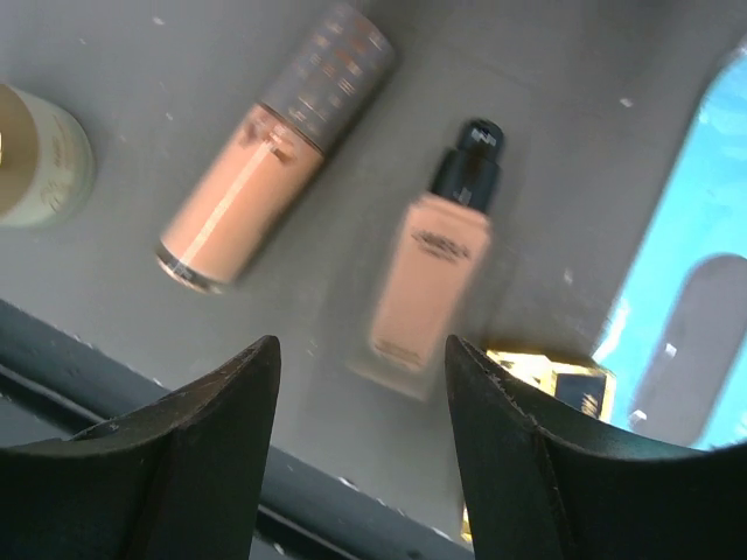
Carrying the bronze cap seen at [328, 72] to the round compact seen at [34, 155] means a horizontal move to the left in the frame.
Carrying the round compact seen at [34, 155] to the black cap seen at [466, 175] means a horizontal move to the right in the frame.
The vertical direction in the picture that takes the bronze cap seen at [328, 72] to the black cap seen at [466, 175] is down.
